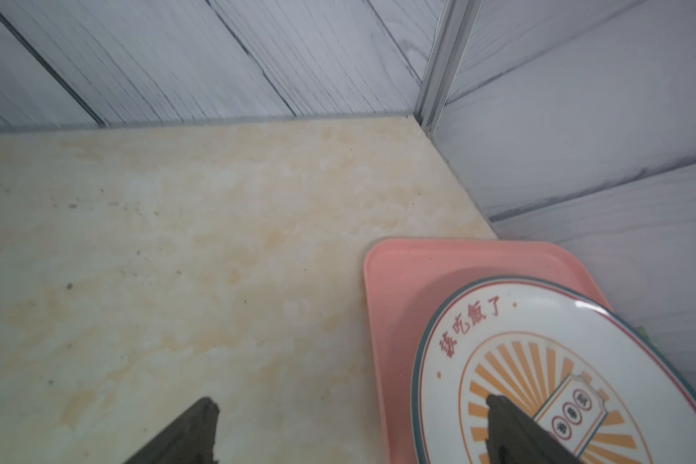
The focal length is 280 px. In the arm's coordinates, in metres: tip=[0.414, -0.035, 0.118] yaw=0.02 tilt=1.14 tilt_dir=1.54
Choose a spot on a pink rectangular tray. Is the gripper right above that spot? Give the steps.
Pink rectangular tray: pixel (415, 270)
Going straight down, the gripper lands at: (338, 437)
Offset right in the picture: about 0.062 m
Offset up in the picture: about 0.114 m
Picture right, in the arm's axes = (cos(yaw), sin(yaw)) = (cos(0.02), sin(0.02)) = (1.000, 0.020)
Picture up, in the arm's axes = (-sin(yaw), cos(yaw)) = (-0.020, 1.000)
Move = offset right * picture right + offset up * picture up = 0.062 * (1.000, 0.020) + 0.114 * (-0.020, 1.000) = (0.060, 0.115) m
Target = tip + move = (0.414, -0.035) + (0.060, 0.115) = (0.474, 0.080) m
Distance to move = sqrt(0.060^2 + 0.115^2) = 0.130 m
Lined up (within 0.02 m)? 0.130 >= 0.02, so no
